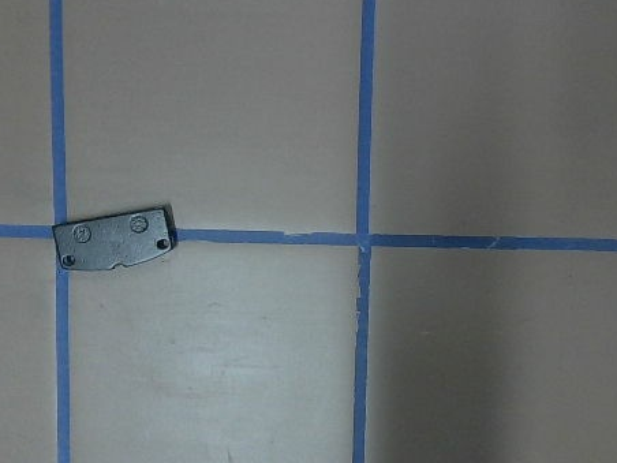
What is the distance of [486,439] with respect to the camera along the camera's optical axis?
1.647 ft

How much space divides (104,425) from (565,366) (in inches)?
14.92

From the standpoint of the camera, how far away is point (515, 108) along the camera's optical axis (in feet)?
1.61

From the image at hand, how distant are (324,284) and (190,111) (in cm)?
17.1

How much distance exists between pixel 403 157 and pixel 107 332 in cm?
27.5

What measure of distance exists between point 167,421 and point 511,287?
0.30 m

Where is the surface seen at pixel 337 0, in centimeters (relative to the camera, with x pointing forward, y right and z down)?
(49.6, 2.3, -17.7)

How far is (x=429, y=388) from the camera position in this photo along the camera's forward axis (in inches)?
19.82

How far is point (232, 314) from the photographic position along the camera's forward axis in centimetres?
51.1

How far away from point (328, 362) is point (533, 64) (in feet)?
0.93

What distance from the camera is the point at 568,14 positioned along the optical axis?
486 mm

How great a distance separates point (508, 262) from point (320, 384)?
181 mm

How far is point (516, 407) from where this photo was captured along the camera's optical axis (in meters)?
0.50

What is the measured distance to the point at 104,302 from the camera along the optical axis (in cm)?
51.7

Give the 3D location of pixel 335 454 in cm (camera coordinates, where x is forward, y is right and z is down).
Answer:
(51.0, 2.2, 18.3)

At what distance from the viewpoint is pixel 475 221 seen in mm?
496

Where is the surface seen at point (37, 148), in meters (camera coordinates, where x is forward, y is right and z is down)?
(0.516, -0.211, -0.064)

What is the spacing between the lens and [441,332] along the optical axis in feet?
1.64
